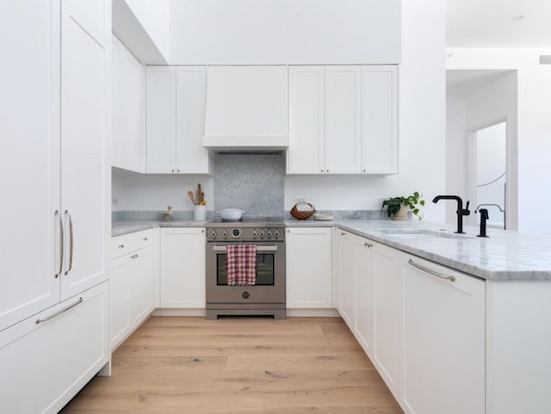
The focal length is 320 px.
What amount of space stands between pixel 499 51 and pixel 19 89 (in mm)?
6269

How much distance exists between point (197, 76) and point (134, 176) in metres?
1.29

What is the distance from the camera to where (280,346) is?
2408 millimetres

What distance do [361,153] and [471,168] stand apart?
406cm

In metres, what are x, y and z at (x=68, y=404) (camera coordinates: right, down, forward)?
(-1.12, 1.07, 1.70)

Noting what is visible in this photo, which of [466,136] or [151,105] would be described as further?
[466,136]

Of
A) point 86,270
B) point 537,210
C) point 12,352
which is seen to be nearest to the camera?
point 12,352

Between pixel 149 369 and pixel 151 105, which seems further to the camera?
pixel 151 105

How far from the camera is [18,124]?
1.21 metres

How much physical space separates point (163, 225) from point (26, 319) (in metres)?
1.73

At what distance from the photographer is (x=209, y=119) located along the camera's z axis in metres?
3.13

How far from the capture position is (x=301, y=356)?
2258 millimetres

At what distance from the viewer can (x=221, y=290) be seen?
2.97m

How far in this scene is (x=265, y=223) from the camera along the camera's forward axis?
117 inches

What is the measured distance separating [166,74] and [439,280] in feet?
10.1

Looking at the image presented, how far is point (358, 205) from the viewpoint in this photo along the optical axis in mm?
3621

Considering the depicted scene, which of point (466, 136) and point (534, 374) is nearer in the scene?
point (534, 374)

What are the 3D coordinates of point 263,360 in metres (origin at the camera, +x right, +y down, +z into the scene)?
(-0.08, 1.05, 2.20)

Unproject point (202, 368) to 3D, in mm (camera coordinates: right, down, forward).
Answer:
(-475, 1053, 2077)

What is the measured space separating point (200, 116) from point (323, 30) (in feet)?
4.91

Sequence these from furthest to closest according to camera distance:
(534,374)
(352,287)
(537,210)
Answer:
(537,210)
(352,287)
(534,374)

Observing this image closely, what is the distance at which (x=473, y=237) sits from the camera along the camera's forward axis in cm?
189

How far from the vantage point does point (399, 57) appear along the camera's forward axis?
319 cm
